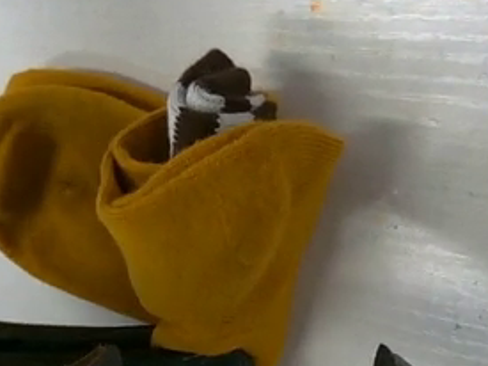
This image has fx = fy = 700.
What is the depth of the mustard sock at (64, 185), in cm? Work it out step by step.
Actual size ≈ 7.1 cm
Opposite edges: (59, 287), (71, 72)
Size in the image = sqrt((71 - 59)^2 + (287 - 72)^2) = 215 px
Distance from the camera = focal length * actual size / size in the image = 700 * 7.1 / 215 = 23.1 cm
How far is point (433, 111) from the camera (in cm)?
17.1
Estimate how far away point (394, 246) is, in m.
0.189
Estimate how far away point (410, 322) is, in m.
0.195
